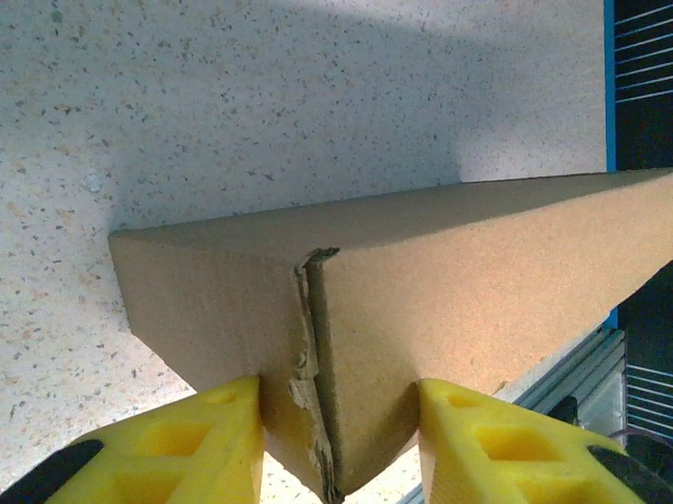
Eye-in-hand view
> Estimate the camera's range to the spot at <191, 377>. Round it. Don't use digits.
thirteen centimetres
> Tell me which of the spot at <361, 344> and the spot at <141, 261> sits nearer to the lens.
the spot at <361, 344>
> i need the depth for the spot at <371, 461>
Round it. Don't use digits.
nine centimetres
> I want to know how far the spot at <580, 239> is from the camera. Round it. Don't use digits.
fifteen centimetres
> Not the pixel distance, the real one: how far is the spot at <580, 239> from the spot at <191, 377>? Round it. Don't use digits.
fourteen centimetres
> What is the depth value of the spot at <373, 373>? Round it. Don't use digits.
eight centimetres
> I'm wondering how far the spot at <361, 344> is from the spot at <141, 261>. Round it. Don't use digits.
eleven centimetres
